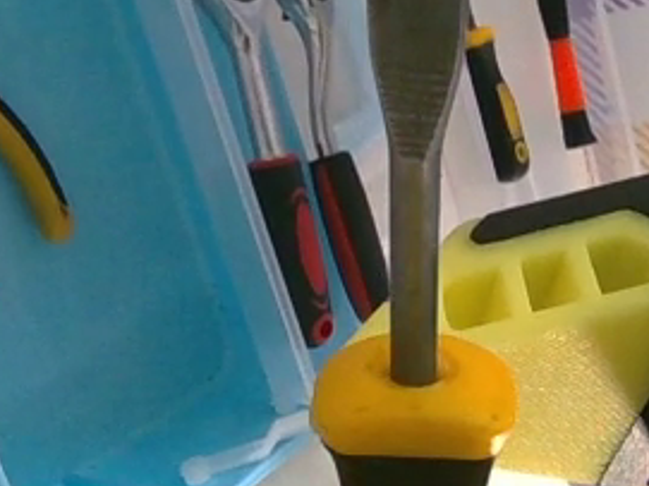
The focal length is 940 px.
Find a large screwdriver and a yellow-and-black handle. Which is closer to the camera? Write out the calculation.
Large screwdriver: pixel (415, 403), depth ≈ 7.6 cm
Yellow-and-black handle: pixel (496, 99), depth ≈ 36.0 cm
Depths: 7.6 < 36.0
Answer: large screwdriver
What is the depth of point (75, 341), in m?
0.343
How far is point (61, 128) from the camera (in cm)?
34.4
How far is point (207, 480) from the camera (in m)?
0.314
